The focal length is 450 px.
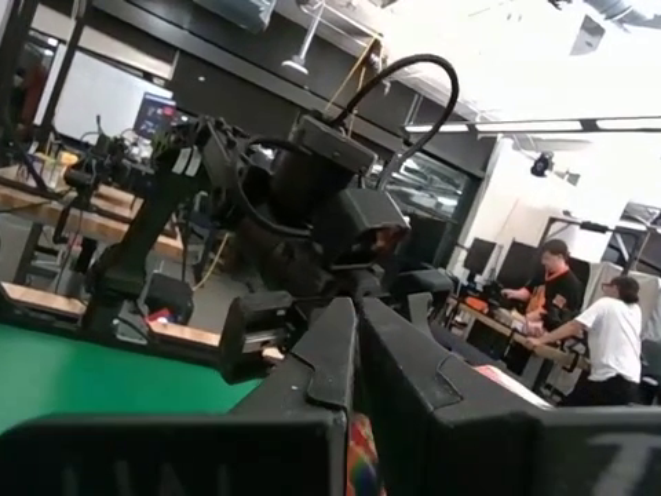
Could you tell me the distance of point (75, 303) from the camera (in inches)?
32.90

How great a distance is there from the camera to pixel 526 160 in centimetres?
527.9

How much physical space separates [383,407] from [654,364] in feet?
17.243

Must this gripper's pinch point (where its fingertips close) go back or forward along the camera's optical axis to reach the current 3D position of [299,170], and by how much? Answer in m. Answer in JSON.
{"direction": "forward", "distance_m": 0.217}

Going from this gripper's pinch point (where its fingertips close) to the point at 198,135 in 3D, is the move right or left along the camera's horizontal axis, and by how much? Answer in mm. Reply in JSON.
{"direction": "left", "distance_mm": 166}

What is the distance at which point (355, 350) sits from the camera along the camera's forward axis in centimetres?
9.0

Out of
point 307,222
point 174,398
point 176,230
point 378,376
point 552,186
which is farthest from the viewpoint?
point 552,186

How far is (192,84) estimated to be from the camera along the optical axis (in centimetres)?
455.5

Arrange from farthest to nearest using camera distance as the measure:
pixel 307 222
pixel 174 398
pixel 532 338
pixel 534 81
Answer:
pixel 534 81 > pixel 532 338 > pixel 174 398 > pixel 307 222

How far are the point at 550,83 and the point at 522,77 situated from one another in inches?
10.47

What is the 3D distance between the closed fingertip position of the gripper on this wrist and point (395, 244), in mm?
198

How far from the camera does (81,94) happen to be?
13.574 feet

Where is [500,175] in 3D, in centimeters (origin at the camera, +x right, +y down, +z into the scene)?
(199.6, -84.9, 532.8)

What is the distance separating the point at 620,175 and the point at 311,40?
3566 mm

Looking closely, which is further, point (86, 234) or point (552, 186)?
point (552, 186)

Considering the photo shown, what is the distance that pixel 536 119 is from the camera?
4.688 meters

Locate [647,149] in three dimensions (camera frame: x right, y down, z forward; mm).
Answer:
(3237, -1004, 4619)

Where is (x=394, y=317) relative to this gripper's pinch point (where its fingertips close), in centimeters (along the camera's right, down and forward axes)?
(0.4, -0.5, -1.6)

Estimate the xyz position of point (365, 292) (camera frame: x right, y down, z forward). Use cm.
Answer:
(2.3, 3.0, 29.9)

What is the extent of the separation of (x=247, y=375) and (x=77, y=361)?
54.8 cm

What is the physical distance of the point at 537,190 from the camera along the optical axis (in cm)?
518.7

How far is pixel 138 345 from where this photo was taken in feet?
2.567

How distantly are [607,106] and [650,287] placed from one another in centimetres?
182.4

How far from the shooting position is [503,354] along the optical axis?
11.771 feet

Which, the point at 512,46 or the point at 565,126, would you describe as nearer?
the point at 512,46

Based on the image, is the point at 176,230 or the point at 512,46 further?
the point at 512,46

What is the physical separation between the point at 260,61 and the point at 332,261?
4.901 m
